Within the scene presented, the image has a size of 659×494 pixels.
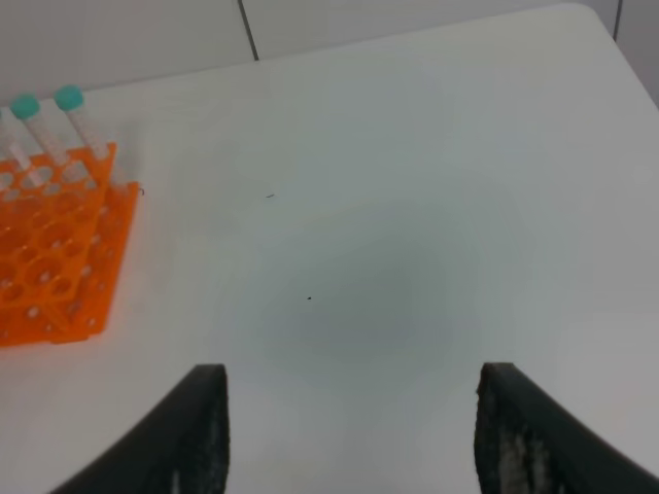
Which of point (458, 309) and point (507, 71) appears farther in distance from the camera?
point (507, 71)

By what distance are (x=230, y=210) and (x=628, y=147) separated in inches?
13.02

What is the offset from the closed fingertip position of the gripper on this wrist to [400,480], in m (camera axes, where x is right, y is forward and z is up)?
(0.038, 0.244, -0.103)

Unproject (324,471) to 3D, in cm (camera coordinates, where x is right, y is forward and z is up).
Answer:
(-0.2, 37.4, -13.3)

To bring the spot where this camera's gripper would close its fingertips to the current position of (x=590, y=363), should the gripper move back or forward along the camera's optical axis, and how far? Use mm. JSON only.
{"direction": "forward", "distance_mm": 268}

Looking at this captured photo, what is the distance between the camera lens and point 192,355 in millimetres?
447

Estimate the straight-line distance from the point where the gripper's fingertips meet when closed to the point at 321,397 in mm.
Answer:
294

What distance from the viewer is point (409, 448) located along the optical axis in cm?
37.4

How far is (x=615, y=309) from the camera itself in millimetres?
410

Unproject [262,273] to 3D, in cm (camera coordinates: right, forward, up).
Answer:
(-5.1, 48.5, -1.7)

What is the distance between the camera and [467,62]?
0.614 metres

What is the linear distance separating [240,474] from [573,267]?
263 millimetres

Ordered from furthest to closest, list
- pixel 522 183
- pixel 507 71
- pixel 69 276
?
1. pixel 507 71
2. pixel 522 183
3. pixel 69 276

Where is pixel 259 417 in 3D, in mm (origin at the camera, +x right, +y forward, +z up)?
(-44, 405, -108)

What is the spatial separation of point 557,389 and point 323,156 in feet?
0.939

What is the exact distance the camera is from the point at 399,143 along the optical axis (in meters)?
0.555

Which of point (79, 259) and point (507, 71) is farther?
point (507, 71)

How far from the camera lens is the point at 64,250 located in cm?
46.7

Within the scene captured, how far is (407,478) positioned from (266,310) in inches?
6.32

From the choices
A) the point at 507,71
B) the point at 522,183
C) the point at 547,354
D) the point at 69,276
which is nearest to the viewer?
the point at 547,354

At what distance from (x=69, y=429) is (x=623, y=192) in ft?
1.522

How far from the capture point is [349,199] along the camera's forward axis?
0.521m

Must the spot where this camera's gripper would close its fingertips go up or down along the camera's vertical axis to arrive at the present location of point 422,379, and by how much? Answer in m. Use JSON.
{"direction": "down", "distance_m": 0.052}

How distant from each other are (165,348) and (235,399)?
0.074m

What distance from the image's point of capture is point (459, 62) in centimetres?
61.7

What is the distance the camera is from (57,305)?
17.58 inches
